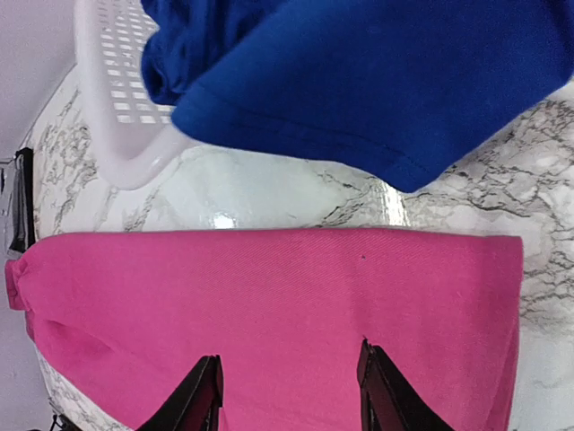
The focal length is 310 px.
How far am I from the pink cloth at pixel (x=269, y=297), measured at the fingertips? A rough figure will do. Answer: About 0.11 meters
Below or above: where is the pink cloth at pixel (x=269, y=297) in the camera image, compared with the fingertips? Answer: Above
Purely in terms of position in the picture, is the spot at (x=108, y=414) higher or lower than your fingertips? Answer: Lower
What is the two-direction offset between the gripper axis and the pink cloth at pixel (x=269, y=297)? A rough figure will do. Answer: 0.01 meters to the left, 0.05 meters down
